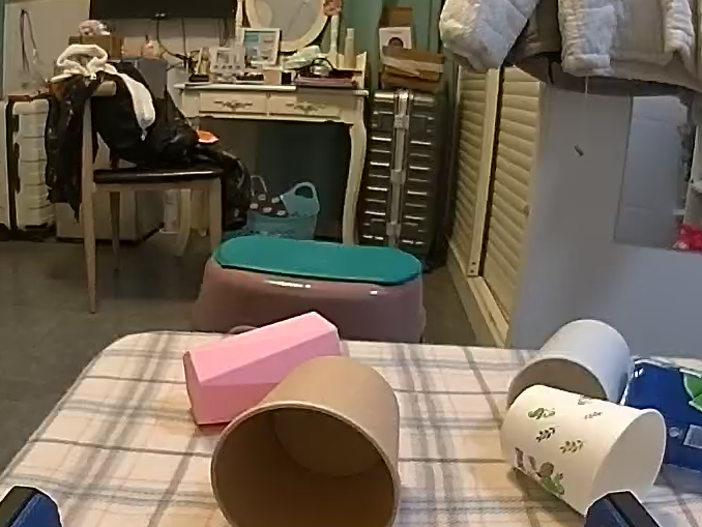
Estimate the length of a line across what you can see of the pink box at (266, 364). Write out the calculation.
Actual size ~ 10.5 cm
Endpoints: (188, 394), (339, 337)
Apparent size = sqrt((339 - 188)**2 + (394 - 337)**2) = 161 px
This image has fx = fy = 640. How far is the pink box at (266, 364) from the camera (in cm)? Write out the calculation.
Distance = focal length * actual size / apparent size = 640 * 10.5 / 161 = 41.7 cm
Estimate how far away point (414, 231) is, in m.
2.51
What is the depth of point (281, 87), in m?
2.38
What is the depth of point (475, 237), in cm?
212.3
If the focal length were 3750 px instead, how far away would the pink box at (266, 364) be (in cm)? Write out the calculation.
Distance = focal length * actual size / apparent size = 3750 * 10.5 / 161 = 244.6 cm
